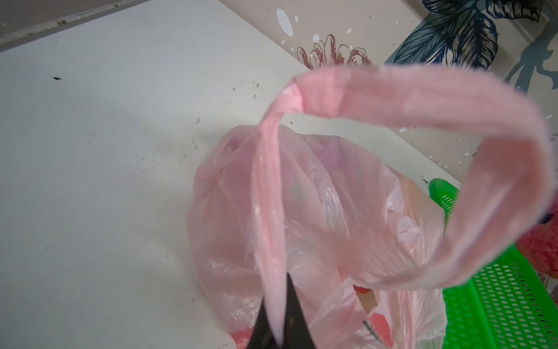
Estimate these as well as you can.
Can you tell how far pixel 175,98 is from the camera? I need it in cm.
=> 28.2 centimeters
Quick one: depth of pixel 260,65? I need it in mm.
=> 442 millimeters
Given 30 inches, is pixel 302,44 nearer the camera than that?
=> Yes
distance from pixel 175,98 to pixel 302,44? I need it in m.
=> 0.407 meters
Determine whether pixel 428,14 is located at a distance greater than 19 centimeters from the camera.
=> Yes
